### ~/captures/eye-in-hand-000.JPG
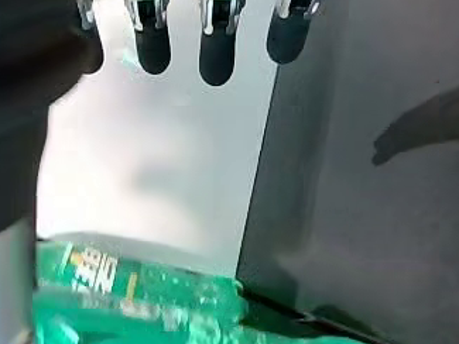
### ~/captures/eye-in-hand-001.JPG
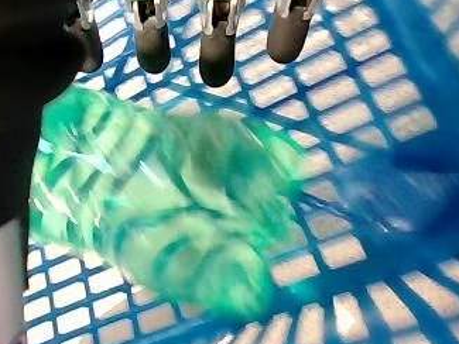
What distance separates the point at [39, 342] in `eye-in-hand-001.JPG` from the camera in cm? 22.0 cm
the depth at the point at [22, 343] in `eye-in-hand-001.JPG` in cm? 9.3 cm
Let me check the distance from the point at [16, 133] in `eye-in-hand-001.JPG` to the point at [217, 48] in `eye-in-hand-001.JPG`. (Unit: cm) 11.2 cm
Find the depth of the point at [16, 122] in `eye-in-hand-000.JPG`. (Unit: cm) 5.2 cm
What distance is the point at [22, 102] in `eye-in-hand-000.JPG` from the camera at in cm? 5.0 cm
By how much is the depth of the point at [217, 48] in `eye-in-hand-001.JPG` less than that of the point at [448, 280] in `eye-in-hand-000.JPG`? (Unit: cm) 3.5 cm
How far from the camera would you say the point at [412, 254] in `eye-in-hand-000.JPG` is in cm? 21.4 cm
